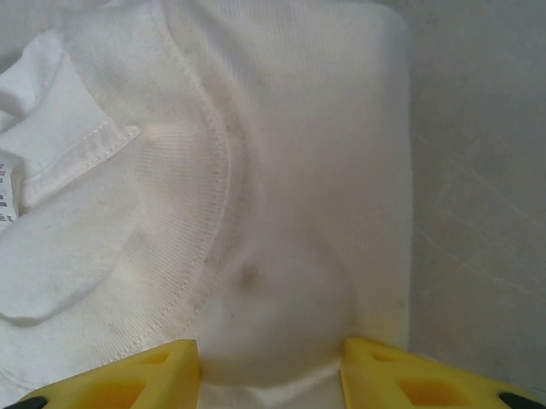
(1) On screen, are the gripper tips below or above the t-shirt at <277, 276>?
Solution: Below.
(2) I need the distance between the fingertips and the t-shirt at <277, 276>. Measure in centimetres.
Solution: 2.1 cm.
